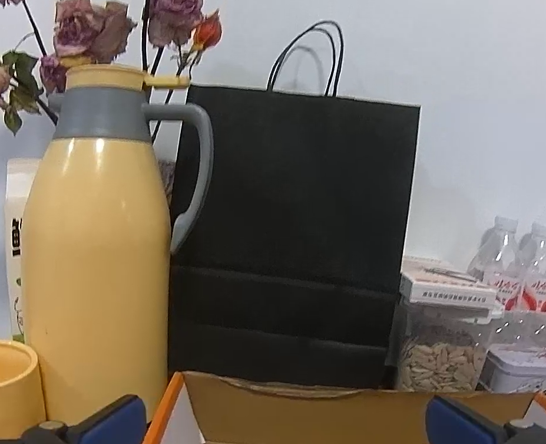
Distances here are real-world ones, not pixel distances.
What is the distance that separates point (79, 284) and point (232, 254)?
18.9cm

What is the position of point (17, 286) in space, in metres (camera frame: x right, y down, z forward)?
(-0.275, 0.060, 0.412)

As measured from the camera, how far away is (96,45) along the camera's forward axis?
14.71 inches

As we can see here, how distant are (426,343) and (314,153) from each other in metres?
0.24

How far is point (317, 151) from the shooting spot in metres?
0.46

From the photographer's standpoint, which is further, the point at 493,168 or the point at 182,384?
the point at 493,168

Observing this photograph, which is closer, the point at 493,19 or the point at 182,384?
the point at 182,384

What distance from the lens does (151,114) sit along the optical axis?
36.5 centimetres

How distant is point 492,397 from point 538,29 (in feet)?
1.75

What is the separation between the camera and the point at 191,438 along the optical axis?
30.6cm

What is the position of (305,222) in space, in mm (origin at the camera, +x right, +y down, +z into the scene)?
(34, 0, 468)

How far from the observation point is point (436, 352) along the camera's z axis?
1.473ft

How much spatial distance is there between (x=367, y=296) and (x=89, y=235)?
0.29m

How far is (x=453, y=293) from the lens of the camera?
1.361ft

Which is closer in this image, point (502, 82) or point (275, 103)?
point (275, 103)

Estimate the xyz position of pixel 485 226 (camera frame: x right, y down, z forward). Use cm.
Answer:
(29.5, -0.1, 56.5)

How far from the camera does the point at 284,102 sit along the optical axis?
46.7 centimetres

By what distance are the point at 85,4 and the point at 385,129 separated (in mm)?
328

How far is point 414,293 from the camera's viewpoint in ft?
1.36

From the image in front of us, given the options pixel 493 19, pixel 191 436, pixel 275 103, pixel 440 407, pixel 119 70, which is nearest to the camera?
pixel 440 407

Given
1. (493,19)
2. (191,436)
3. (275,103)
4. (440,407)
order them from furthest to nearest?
(493,19)
(275,103)
(191,436)
(440,407)

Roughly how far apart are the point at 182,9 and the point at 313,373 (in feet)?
1.33

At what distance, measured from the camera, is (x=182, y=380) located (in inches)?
12.82
